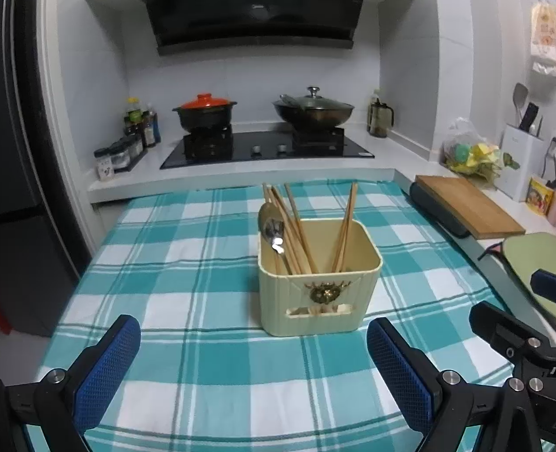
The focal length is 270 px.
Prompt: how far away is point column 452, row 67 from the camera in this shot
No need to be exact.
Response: 73 cm

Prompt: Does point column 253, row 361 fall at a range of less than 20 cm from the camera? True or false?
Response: false

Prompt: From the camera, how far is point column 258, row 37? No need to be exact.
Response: 97 cm

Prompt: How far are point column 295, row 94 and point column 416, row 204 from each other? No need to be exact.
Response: 81 cm

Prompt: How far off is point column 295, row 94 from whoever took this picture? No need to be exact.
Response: 120 cm

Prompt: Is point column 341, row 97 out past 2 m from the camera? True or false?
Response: false

